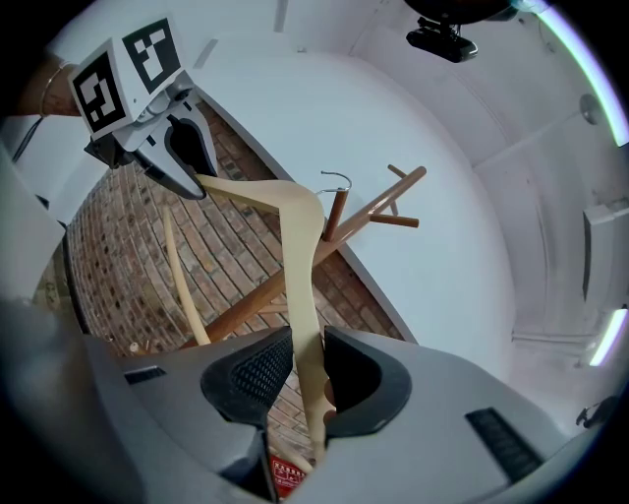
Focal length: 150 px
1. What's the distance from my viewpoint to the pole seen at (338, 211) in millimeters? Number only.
220
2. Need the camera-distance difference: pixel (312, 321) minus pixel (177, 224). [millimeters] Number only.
-353
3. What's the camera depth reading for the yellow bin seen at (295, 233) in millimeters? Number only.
not in the image
